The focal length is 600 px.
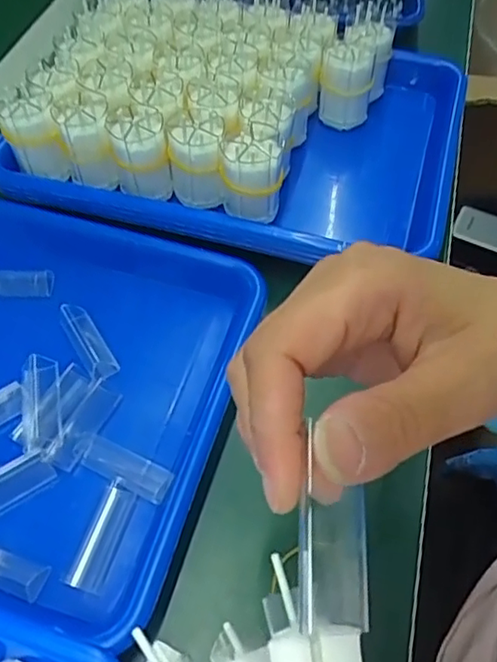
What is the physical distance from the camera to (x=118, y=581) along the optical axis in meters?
0.309

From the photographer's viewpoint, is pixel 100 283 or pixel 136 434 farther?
pixel 100 283

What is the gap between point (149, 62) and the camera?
444mm

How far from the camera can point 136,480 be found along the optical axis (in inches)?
13.15

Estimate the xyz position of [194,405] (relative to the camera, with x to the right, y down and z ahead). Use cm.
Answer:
(-3.3, 4.5, 36.7)

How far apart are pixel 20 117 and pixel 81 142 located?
0.145ft

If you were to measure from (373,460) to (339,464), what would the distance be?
1.0 centimetres

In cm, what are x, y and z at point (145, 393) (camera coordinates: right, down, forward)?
(-6.3, 3.9, 36.7)

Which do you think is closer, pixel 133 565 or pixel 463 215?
pixel 133 565

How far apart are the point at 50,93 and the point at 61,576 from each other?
1.038ft

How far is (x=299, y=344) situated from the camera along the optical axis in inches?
6.43

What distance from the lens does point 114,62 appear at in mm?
435

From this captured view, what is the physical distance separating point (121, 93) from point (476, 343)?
0.339m

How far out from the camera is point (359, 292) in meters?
0.168

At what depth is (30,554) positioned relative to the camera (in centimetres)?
31.5

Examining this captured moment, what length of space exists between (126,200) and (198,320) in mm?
98

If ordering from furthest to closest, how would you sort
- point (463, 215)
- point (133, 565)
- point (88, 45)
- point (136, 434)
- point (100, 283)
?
point (463, 215), point (88, 45), point (100, 283), point (136, 434), point (133, 565)

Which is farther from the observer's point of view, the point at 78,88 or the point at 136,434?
the point at 78,88

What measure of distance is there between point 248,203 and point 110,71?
0.142 m

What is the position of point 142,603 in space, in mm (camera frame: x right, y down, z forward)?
(-50, 130, 287)

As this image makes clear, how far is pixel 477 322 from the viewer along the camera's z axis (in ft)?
0.591

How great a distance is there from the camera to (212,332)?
1.288 ft

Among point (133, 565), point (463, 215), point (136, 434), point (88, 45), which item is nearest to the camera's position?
point (133, 565)
